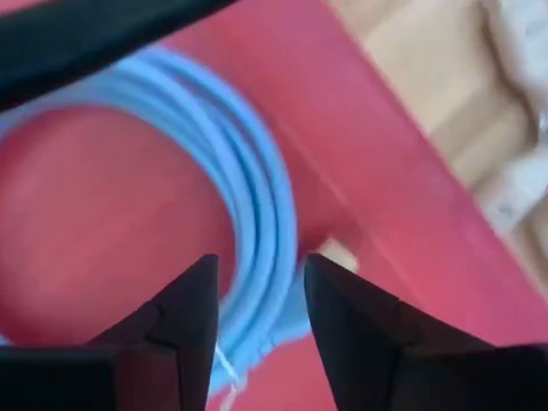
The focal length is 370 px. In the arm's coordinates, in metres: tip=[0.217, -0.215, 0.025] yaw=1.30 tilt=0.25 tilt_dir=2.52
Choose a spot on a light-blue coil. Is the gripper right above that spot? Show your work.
Light-blue coil: pixel (251, 195)
Going straight down, the gripper lands at: (255, 257)
Gap right in the picture ≈ -0.001 m
Gap up in the picture ≈ 0.022 m
Picture right, in the arm's axes = (cos(yaw), sin(yaw)) = (cos(1.30), sin(1.30)) = (0.267, 0.964)
Picture up, in the arm's axes = (-sin(yaw), cos(yaw)) = (-0.964, 0.267)
Move = gap right · picture right + gap up · picture up = -0.001 · (0.267, 0.964) + 0.022 · (-0.964, 0.267) = (-0.021, 0.005) m
Target = tip + move = (0.217, -0.215) + (-0.021, 0.005) = (0.196, -0.210) m
Distance to move = √((-0.021)² + 0.005²) = 0.022 m
Lined up (within 0.02 m)? 0.022 ≥ 0.02, so no
